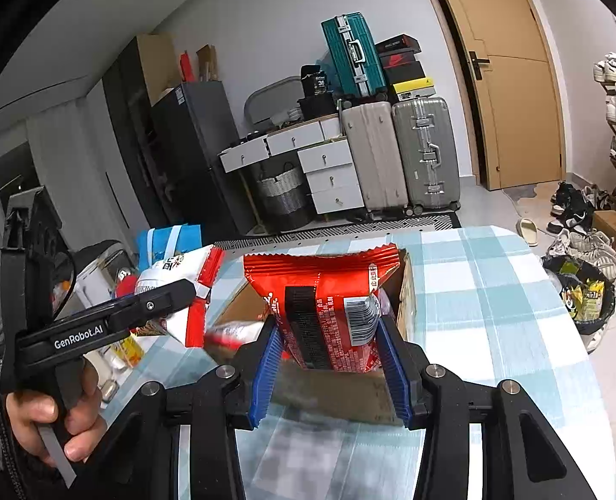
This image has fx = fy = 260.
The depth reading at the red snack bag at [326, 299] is ten centimetres.
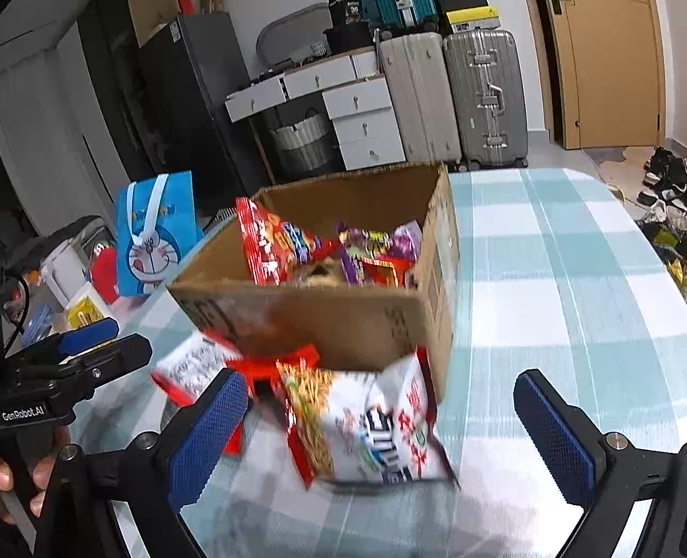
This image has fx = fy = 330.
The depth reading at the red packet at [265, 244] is twenty-seven centimetres.
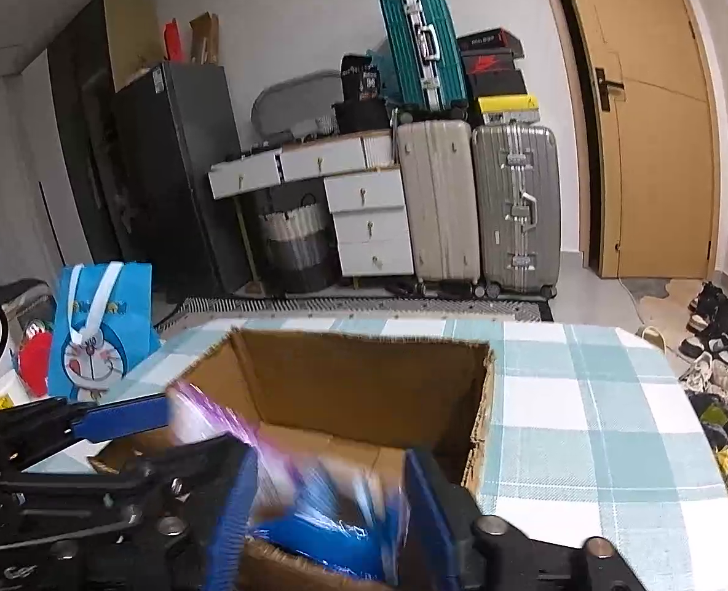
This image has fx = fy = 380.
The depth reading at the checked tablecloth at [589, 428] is twenty-nine centimetres.
